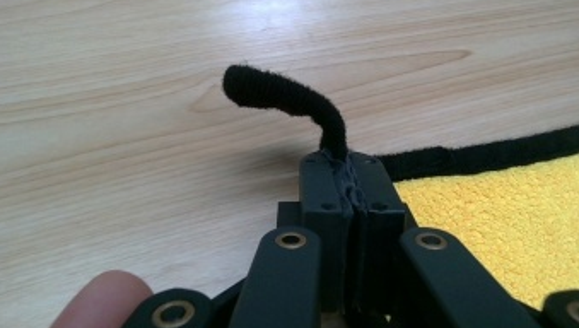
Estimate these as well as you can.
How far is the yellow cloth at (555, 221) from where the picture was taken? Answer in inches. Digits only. 4.8
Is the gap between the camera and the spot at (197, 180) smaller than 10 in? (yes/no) yes
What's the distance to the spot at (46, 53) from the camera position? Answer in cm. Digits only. 14.5
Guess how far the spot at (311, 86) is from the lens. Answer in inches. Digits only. 5.7
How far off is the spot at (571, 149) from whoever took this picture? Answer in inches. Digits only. 5.4
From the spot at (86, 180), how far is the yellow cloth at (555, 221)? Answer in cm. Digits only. 15.6
